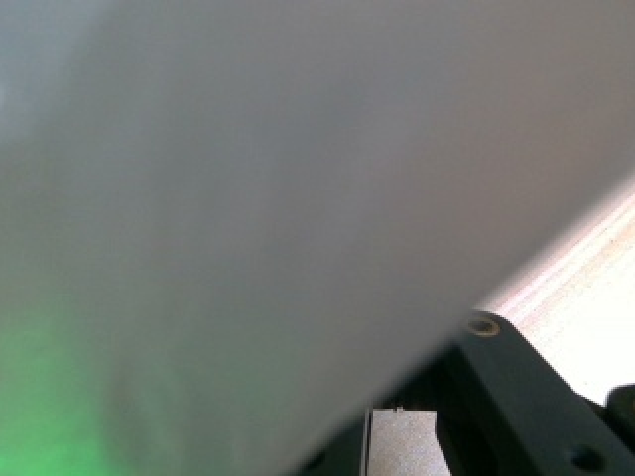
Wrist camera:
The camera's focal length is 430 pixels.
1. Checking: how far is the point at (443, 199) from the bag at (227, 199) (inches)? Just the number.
3.1
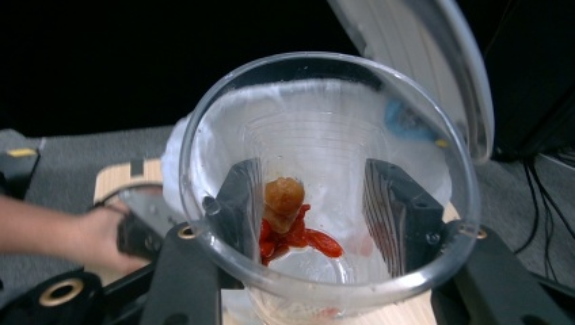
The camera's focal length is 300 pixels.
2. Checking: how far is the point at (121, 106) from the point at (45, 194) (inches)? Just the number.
18.8
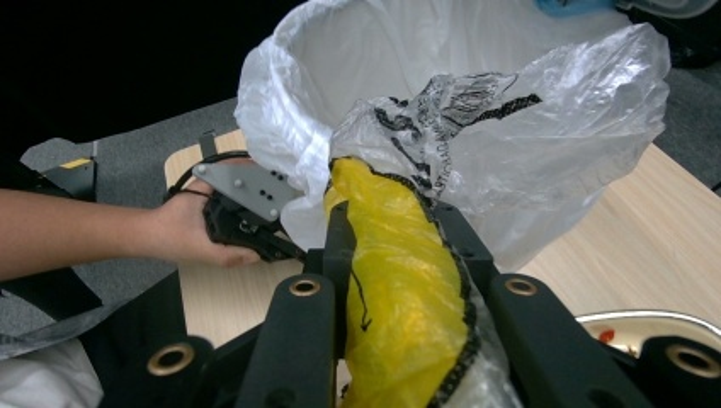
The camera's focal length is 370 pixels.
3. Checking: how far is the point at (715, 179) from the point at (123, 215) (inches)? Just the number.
60.7
